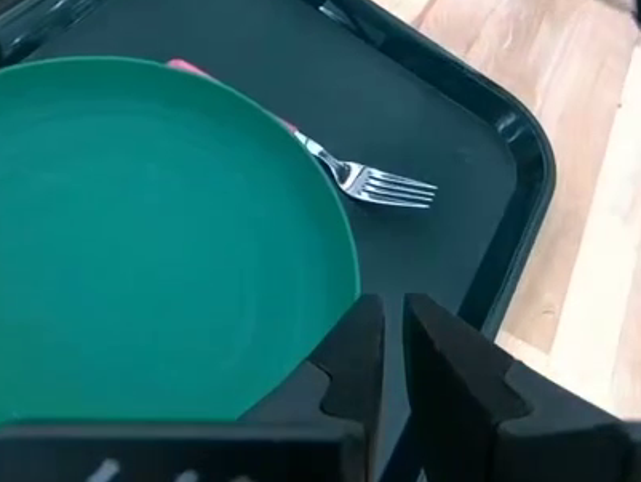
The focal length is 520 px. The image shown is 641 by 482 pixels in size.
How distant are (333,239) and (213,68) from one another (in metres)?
0.151

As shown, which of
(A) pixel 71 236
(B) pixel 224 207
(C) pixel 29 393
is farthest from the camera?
(B) pixel 224 207

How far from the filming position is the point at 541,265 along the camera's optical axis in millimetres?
352

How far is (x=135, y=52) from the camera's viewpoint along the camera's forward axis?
335mm

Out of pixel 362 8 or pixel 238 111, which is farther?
pixel 362 8

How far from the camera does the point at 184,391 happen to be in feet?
0.851

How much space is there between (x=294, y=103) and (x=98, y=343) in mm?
194

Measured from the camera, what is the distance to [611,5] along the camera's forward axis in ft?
1.609

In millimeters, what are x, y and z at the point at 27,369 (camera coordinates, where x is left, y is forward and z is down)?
(135, 245, 59)

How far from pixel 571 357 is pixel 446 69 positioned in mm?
219

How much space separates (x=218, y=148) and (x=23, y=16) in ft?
0.479

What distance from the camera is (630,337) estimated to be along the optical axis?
0.347 meters

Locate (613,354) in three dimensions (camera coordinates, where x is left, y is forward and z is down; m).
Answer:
(-0.195, 0.338, 0.076)

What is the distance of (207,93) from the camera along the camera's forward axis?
302mm

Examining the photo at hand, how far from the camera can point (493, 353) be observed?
7.6 centimetres

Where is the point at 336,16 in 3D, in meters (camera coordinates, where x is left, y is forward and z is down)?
(-0.012, 0.386, -0.170)

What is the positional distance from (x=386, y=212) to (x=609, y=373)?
0.591 feet

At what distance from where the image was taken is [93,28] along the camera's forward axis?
1.093 ft

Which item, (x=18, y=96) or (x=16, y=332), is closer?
(x=16, y=332)

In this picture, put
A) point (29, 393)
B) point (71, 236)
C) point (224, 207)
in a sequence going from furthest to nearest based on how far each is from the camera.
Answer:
1. point (224, 207)
2. point (71, 236)
3. point (29, 393)

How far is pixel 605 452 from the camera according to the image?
0.124 ft

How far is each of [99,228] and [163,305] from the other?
5.4 cm

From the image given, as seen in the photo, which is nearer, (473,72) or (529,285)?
(529,285)
